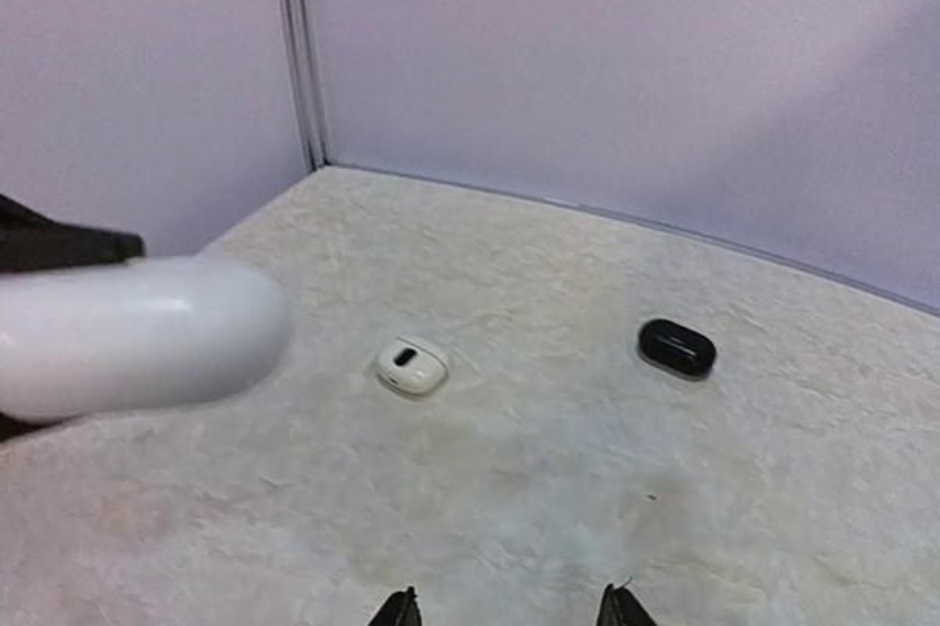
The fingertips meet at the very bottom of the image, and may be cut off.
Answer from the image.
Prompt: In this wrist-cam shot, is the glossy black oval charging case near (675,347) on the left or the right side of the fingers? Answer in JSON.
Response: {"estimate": "right"}

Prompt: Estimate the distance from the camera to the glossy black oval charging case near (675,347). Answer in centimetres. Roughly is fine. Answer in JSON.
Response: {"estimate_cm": 41}

